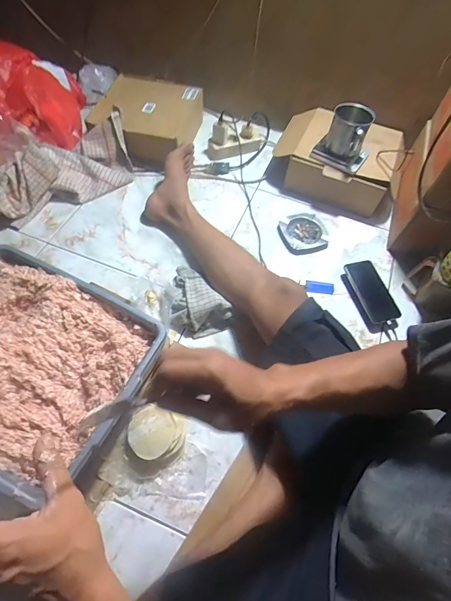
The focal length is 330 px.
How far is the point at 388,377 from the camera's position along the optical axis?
0.381 m

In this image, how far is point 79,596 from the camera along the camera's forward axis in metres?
0.241

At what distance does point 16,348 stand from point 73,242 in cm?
35.8

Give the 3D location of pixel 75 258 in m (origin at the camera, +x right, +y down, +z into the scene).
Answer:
(-0.352, -0.098, 0.764)

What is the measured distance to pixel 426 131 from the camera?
0.817 meters

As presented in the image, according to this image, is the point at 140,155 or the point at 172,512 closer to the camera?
the point at 172,512

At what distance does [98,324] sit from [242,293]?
0.916 feet

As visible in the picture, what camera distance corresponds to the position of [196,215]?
77.3 cm

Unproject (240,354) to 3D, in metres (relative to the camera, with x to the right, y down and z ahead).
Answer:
(0.032, 0.115, 0.692)

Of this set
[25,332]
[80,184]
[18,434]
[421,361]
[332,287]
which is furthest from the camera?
[80,184]

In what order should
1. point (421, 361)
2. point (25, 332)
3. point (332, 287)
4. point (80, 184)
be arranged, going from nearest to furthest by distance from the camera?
point (421, 361) < point (25, 332) < point (332, 287) < point (80, 184)

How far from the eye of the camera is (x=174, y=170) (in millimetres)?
789

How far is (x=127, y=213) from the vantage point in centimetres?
83.9

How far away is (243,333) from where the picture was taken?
2.250 ft

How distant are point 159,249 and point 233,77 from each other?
691 millimetres

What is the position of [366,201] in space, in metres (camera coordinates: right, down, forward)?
(0.384, -0.268, 0.885)

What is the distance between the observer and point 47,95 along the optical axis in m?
0.867

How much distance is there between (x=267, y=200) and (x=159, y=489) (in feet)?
2.384

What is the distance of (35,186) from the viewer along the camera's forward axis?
0.790 m

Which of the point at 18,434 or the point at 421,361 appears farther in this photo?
the point at 18,434

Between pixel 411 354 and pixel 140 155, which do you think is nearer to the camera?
pixel 411 354

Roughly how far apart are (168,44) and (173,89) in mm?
224

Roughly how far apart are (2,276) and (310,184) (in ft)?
2.483
